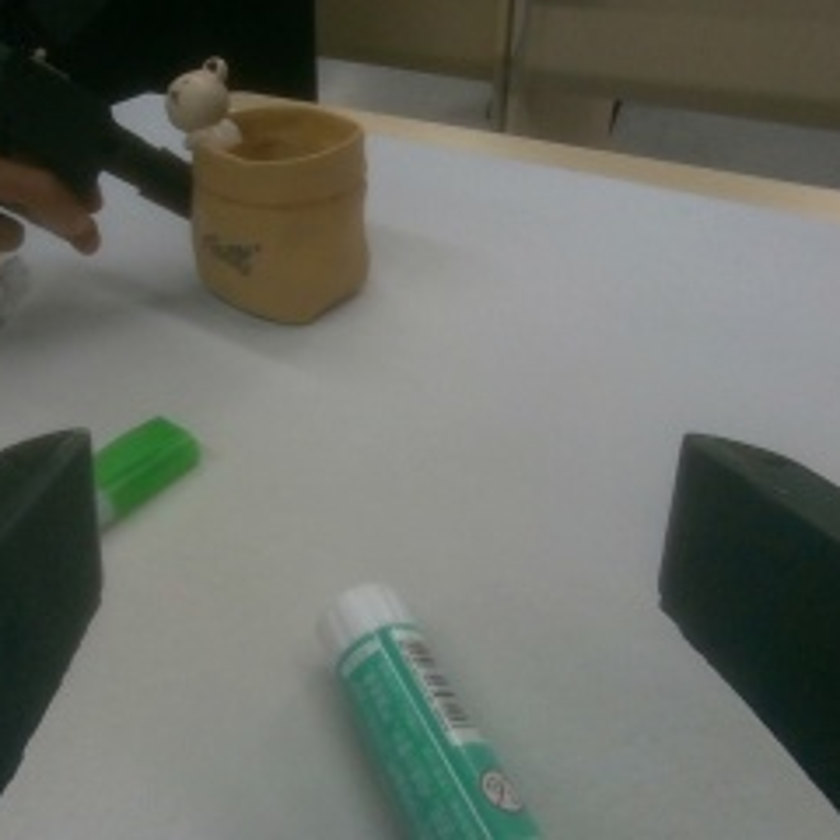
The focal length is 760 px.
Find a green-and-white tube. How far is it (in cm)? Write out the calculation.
Position in the image: (428, 719)
Edge pixels: (369, 755), (461, 704)
Size in the image = √((461 − 369)² + (755 − 704)²) = 105 px
True size ≈ 2.3 cm
Depth = focal length × true size ÷ size in the image = 760 × 2.3 ÷ 105 = 16.6 cm
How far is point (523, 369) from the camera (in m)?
0.309
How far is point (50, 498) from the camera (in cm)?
7.6
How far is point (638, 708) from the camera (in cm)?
19.0
